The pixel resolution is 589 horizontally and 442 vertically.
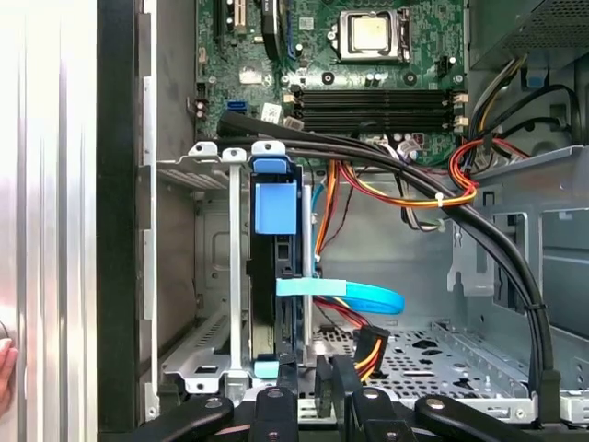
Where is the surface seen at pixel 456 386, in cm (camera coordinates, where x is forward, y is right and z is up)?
(21.6, 9.7, -9.7)

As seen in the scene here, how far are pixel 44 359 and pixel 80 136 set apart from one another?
218 millimetres

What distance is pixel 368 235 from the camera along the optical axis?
345mm

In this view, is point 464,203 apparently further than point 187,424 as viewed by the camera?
Yes

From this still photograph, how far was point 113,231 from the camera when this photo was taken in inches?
6.76

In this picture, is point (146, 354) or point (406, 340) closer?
point (146, 354)

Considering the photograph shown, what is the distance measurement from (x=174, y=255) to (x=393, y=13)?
284 millimetres

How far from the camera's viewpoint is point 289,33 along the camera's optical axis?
1.053 ft

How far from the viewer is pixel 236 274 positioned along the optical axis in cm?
19.1

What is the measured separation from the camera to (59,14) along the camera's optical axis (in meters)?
0.348

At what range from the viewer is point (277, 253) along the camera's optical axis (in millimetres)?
193

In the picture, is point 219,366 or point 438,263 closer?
point 219,366

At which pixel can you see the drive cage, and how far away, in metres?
[198, 267], 0.340 metres

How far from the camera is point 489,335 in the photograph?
0.292 meters

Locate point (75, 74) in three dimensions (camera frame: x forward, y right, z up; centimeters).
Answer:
(34.8, -21.2, 14.6)

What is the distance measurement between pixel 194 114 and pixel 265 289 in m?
0.203

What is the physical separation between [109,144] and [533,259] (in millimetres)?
257

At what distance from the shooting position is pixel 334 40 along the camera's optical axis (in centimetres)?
32.9

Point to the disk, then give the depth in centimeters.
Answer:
[274,277], 19.3 centimeters
